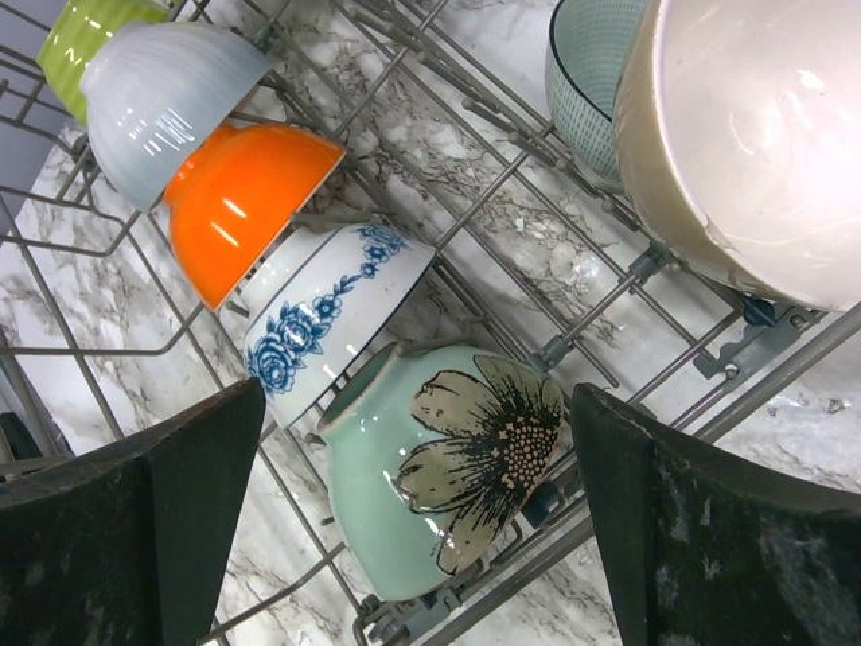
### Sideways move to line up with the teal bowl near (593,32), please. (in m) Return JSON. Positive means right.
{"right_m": 0.08}

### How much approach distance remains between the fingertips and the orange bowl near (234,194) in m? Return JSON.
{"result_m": 0.13}

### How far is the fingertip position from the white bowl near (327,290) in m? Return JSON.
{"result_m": 0.09}

